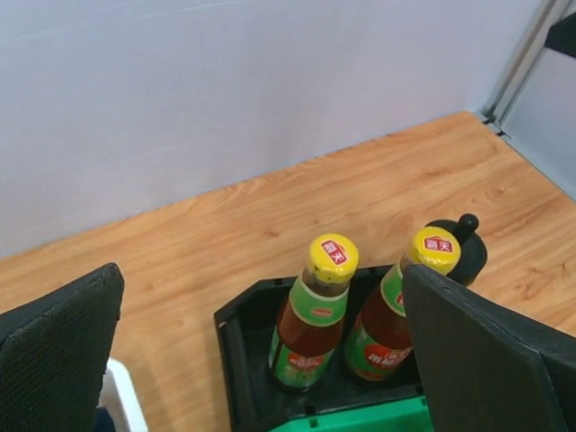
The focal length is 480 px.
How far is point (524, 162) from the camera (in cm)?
67.8
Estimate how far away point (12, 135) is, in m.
0.409
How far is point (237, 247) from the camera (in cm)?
53.7
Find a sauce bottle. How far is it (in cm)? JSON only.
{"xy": [308, 330], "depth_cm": 34.9}
